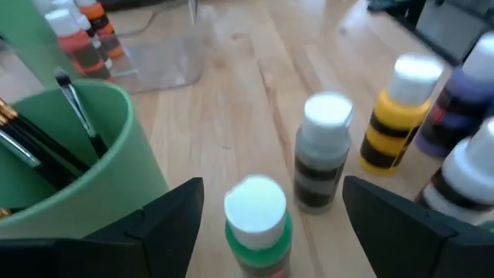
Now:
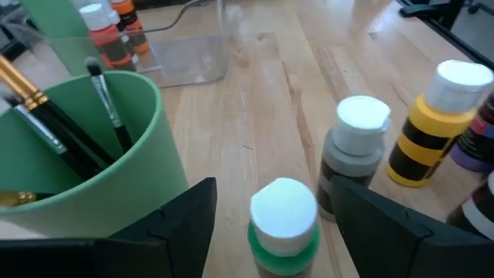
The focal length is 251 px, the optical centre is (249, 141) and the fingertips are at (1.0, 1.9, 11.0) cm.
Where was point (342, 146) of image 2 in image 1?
[311, 142]
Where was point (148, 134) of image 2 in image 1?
[121, 142]
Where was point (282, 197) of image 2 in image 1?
[253, 195]
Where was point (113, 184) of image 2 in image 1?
[88, 193]
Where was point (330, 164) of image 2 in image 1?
[302, 160]
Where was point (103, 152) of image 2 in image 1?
[79, 161]
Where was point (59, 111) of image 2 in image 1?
[30, 124]
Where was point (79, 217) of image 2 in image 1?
[55, 227]
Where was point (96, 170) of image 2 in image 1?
[72, 179]
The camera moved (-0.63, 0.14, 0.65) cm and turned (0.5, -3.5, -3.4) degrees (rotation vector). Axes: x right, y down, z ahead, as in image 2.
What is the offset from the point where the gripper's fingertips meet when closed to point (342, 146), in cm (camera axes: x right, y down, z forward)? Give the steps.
Same point in image 1: (311, 142)
Lens distortion: small
Corrected for the turn = (311, 142) rotated by (-0.5, 3.5, 3.4) degrees = (327, 148)
Shift in x = 327 - 342 = -15 px
Pixels from centre = 327 - 249 = 78 px
Depth = (focal length * move right - pixels from centre * move ahead) / shift = (251 * (-0.63) - 78 * 0.65) / (-15) = (-158.13 - 50.7) / (-15) = -208.83 / (-15) = 13.9 cm
Right of the camera = (x - centre x) * depth / focal length = (342 - 249) * 13.9 / 251 = 5.2 cm
Down from the camera = (y - centre y) * depth / focal length = (146 - 141) * 13.9 / 251 = 0.3 cm
From the fingertips = (right, down, depth) - fingertips = (5.2, 0.3, 13.9) - (1.0, 1.9, 11.0) = (4.2, -1.6, 2.9) cm
Between the fingers? no
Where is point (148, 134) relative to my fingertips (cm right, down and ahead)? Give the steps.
Same point in image 1: (121, 142)
Lens distortion: small
Corrected for the turn = (121, 142) rotated by (-0.5, 3.5, 3.4) degrees = (140, 137)
Shift in x = 140 - 148 = -8 px, too small to triangulate
Depth by eye ~ 10.2 cm
Right of the camera = (x - centre x) * depth / focal length = (148 - 249) * 10.2 / 251 = -4.1 cm
Down from the camera = (y - centre y) * depth / focal length = (134 - 141) * 10.2 / 251 = -0.3 cm
From the fingertips = (right, down, depth) - fingertips = (-4.1, -0.3, 10.2) - (1.0, 1.9, 11.0) = (-5.1, -2.2, -0.8) cm
Between the fingers? no
